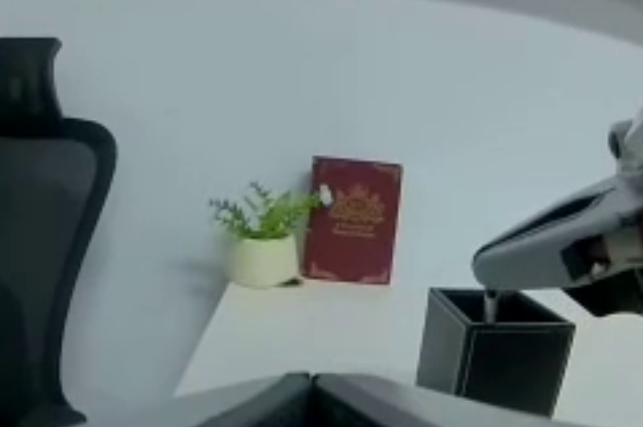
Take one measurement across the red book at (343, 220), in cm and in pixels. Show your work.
True size ≈ 15.3 cm
Edges: (310, 217), (396, 226)
Size in pixels = √((396 − 310)² + (226 − 217)²) = 86 px
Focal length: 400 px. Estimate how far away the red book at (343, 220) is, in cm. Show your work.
Distance = focal length × true size ÷ size in pixels = 400 × 15.3 ÷ 86 = 71.2 cm
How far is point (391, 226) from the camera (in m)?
0.709
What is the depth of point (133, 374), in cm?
76.3
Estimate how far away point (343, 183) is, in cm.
70.8
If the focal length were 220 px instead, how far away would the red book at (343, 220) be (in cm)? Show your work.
Distance = focal length × true size ÷ size in pixels = 220 × 15.3 ÷ 86 = 39.1 cm
